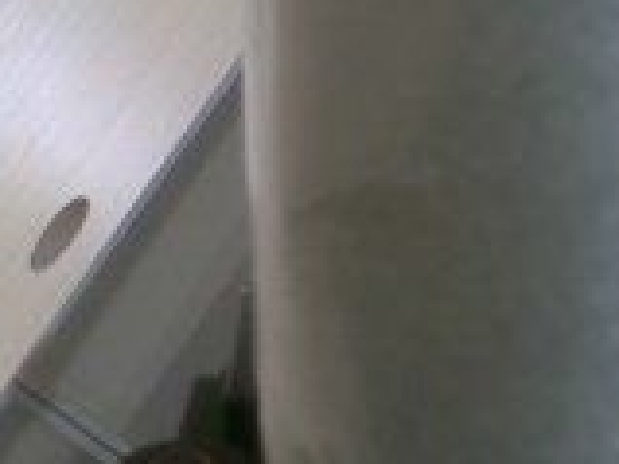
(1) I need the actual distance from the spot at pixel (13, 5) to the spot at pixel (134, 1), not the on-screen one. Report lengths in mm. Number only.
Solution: 79
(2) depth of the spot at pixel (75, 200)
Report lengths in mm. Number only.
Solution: 412
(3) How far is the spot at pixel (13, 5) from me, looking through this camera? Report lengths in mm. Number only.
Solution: 274
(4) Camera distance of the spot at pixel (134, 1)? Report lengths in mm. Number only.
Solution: 347
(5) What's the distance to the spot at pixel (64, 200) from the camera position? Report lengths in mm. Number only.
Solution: 399
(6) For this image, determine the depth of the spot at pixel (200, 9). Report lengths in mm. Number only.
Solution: 410
